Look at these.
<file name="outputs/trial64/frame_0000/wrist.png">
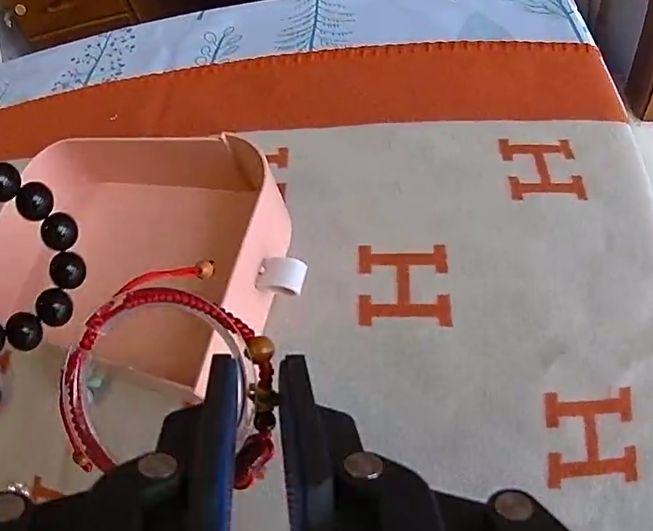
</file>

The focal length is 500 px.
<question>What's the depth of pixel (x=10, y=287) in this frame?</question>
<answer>10.7 in.</answer>
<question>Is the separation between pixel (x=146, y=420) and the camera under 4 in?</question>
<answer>No.</answer>
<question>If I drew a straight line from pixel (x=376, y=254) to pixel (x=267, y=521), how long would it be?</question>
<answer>5.6 in.</answer>
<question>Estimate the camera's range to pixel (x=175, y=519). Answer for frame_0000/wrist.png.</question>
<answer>2.8 in.</answer>
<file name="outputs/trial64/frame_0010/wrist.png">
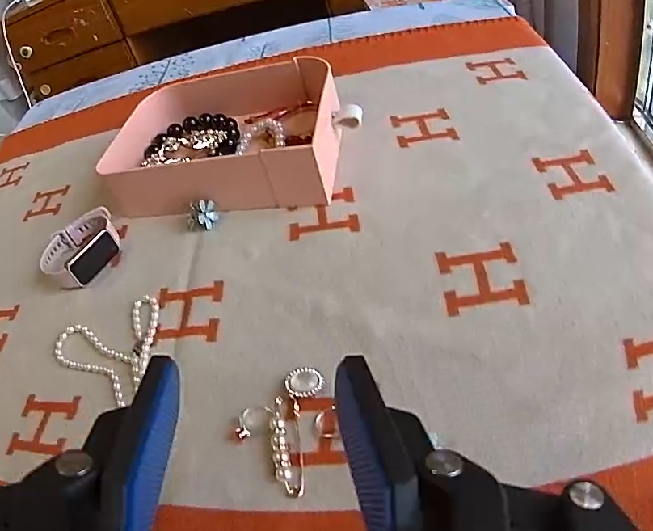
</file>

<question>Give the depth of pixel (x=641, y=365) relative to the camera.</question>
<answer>8.3 in.</answer>
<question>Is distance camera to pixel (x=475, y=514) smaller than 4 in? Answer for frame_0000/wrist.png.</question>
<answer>Yes.</answer>
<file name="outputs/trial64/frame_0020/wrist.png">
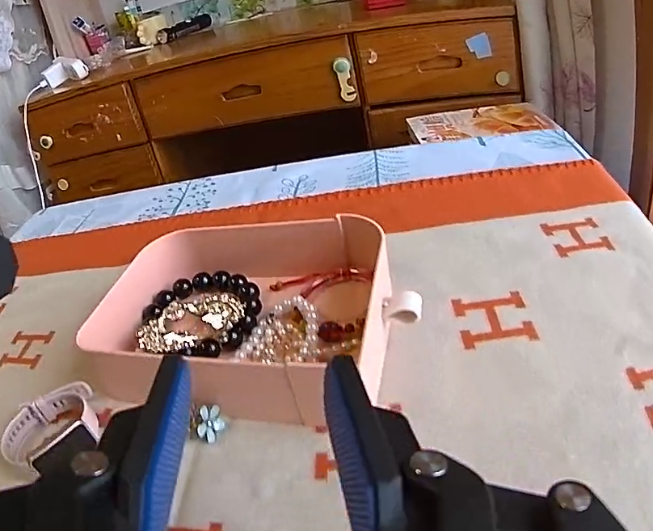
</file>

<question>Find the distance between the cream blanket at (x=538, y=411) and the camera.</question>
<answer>9.1 in.</answer>
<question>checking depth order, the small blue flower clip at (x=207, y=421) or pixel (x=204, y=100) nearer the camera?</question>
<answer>The small blue flower clip at (x=207, y=421).</answer>
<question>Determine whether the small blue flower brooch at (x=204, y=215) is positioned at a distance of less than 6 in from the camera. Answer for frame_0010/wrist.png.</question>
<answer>No.</answer>
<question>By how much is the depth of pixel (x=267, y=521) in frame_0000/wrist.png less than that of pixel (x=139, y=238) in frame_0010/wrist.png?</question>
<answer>5.8 in.</answer>
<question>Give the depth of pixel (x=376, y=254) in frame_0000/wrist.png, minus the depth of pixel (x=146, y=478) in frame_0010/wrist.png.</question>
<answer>7.0 in.</answer>
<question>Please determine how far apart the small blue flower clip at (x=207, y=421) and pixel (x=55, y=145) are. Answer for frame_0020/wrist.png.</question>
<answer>43.2 in.</answer>
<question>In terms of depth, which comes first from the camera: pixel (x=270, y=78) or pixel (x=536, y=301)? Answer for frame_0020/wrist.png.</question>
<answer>Pixel (x=536, y=301).</answer>
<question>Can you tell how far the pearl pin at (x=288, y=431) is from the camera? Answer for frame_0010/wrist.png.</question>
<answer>9.1 in.</answer>
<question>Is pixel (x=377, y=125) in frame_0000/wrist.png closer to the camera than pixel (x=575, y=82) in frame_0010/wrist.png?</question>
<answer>Yes.</answer>
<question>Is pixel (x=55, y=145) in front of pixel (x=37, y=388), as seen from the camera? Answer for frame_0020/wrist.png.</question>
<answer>No.</answer>
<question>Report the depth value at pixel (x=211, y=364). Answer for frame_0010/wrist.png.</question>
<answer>10.4 in.</answer>
